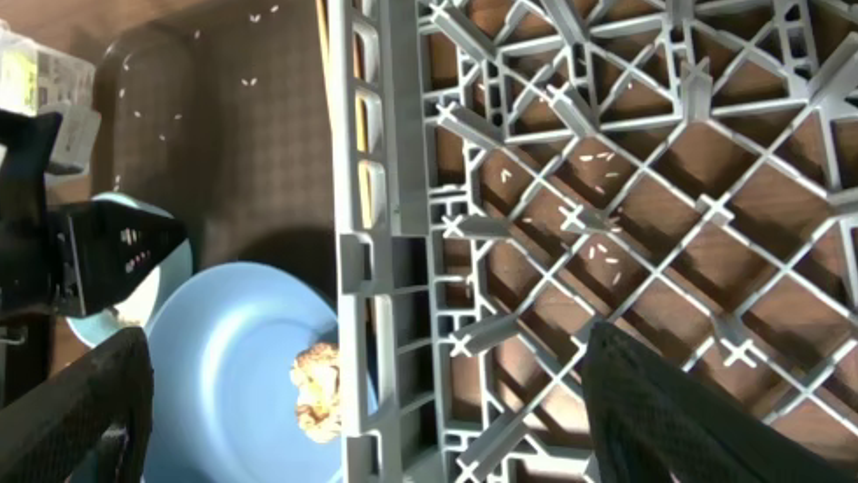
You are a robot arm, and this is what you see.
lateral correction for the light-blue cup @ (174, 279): left
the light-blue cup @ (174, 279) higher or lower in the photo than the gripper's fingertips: higher
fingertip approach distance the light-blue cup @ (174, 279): 28 cm
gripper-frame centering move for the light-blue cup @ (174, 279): left by 15 cm, down by 18 cm
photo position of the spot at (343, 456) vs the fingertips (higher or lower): lower
